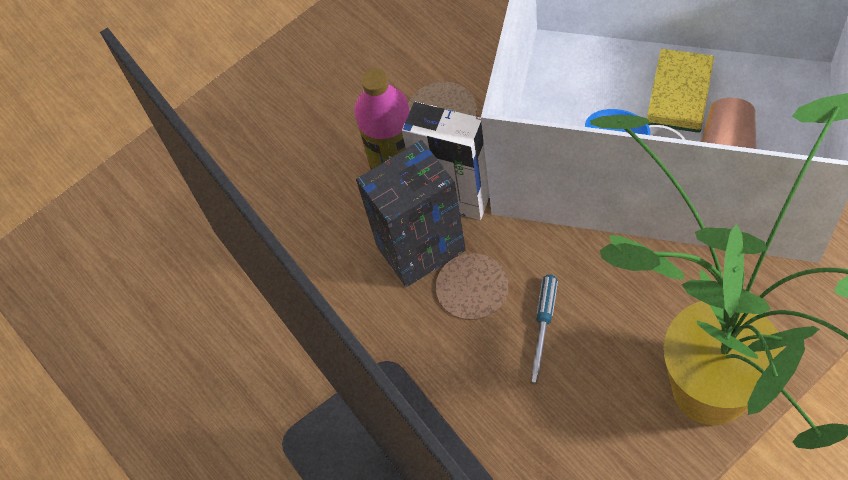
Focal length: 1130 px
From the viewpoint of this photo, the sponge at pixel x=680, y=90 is 1.45 m away.
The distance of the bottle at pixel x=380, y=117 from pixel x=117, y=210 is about 0.40 m.
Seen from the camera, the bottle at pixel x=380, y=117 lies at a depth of 1.33 m.
